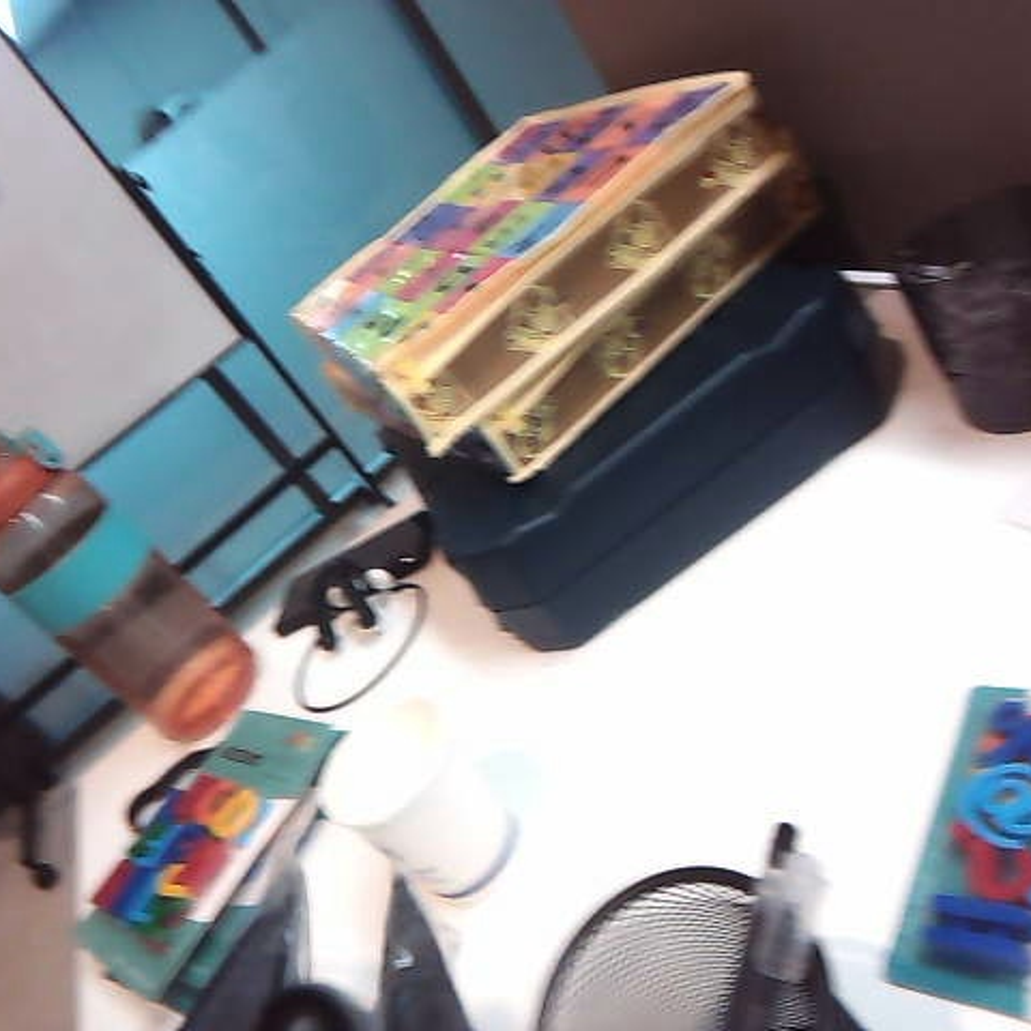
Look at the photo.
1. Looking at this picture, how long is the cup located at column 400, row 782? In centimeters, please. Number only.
9.7
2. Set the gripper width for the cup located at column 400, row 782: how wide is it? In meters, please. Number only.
0.054
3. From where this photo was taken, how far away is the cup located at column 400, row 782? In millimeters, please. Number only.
444
